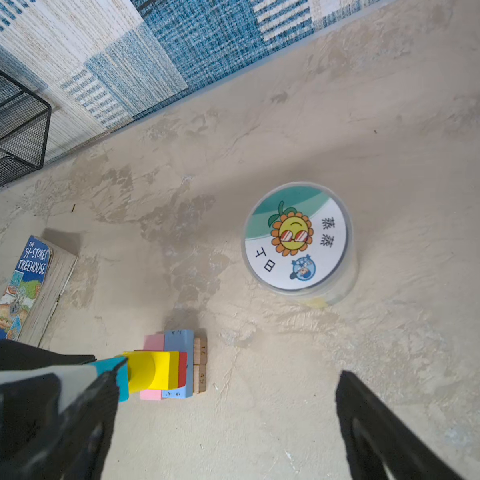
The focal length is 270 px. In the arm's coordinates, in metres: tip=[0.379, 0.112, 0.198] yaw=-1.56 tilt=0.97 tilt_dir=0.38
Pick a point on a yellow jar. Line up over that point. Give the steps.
Yellow jar: pixel (298, 239)
Spot straight below the gripper: (320, 372)
Offset right in the picture ≈ 0.013 m (measured in the arm's xy plane; from this camera angle, the point appears left of the landing spot)
Offset up in the picture ≈ 0.086 m
Picture right, in the arm's axes = (cos(yaw), sin(yaw)) = (cos(-1.56), sin(-1.56)) = (0.011, -1.000)
Picture up, in the arm's axes = (-sin(yaw), cos(yaw)) = (1.000, 0.011)
Move = offset right · picture right + offset up · picture up = 0.013 · (0.011, -1.000) + 0.086 · (1.000, 0.011) = (0.086, -0.012) m
New position = tip + move = (0.379, 0.112) + (0.086, -0.012) = (0.465, 0.100) m
Distance to move = √(0.086² + (-0.012)²) = 0.087 m
Lined up before moving (within 0.02 m)? 0.087 ≥ 0.02, so no
